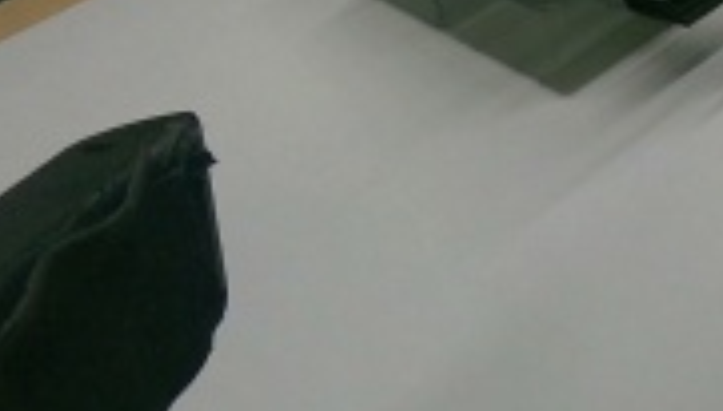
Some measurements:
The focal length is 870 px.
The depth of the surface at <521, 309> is 0.202 m.
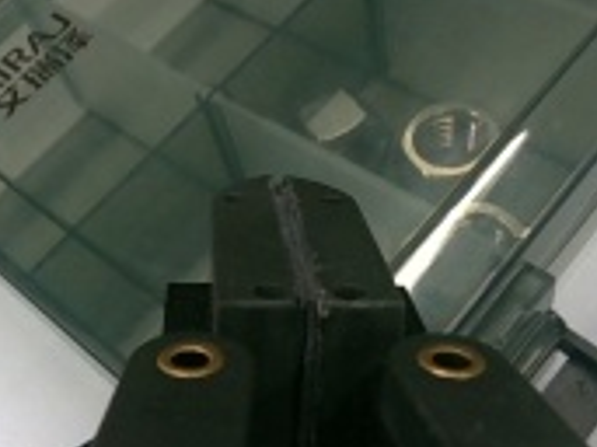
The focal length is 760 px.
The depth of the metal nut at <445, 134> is 0.179 m.
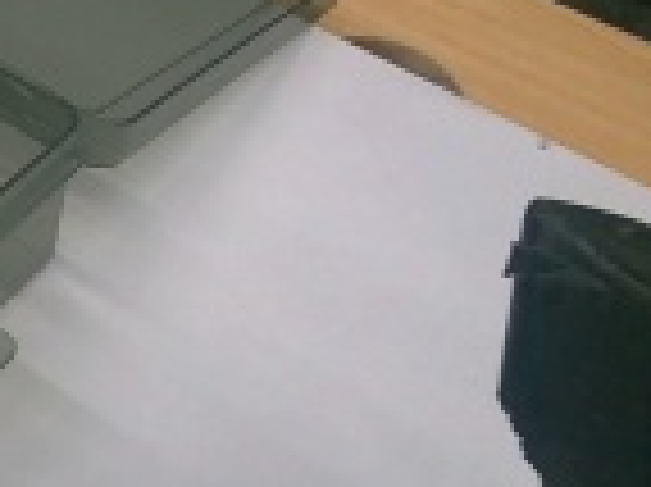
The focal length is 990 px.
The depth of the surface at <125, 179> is 0.230 m.
